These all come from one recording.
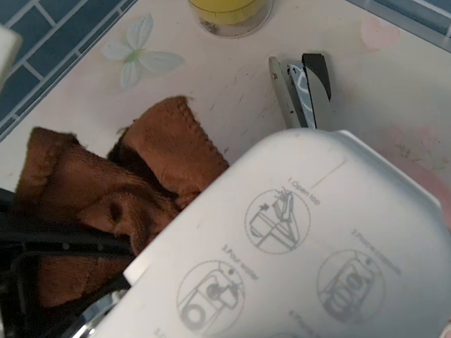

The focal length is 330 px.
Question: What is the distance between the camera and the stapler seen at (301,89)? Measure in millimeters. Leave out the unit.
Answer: 387

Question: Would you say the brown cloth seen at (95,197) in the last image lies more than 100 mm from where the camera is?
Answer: yes

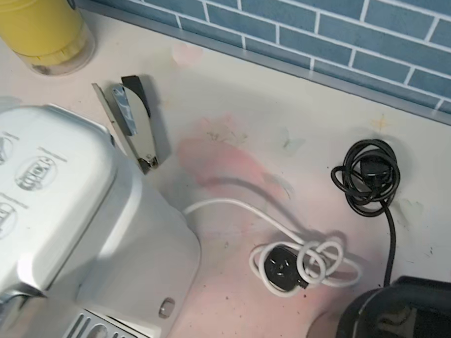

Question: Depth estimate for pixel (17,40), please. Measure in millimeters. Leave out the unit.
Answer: 533

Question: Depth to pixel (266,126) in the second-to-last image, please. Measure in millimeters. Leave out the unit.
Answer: 409

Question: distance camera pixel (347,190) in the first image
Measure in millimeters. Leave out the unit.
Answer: 114

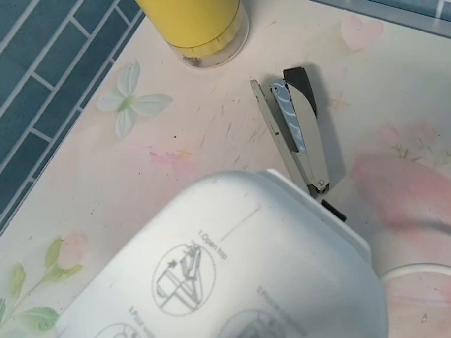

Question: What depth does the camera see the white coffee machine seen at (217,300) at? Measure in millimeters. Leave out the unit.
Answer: 106

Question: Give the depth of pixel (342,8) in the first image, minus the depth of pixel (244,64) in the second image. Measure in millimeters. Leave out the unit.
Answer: -120

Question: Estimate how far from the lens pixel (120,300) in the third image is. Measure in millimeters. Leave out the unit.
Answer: 119

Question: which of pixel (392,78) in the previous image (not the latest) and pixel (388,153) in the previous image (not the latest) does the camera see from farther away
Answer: pixel (392,78) in the previous image (not the latest)

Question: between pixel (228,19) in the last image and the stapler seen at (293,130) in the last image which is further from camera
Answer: pixel (228,19) in the last image

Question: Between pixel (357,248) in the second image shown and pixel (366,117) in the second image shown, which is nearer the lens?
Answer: pixel (357,248) in the second image shown

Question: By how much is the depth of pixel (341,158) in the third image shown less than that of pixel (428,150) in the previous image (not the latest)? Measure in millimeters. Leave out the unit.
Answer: 102

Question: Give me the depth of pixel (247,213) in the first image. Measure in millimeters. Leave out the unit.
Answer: 117

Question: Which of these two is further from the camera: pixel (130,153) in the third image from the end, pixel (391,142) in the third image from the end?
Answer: pixel (391,142) in the third image from the end

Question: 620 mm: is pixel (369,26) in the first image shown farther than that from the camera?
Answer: no

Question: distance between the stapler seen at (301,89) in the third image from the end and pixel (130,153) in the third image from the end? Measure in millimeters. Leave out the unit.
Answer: 274

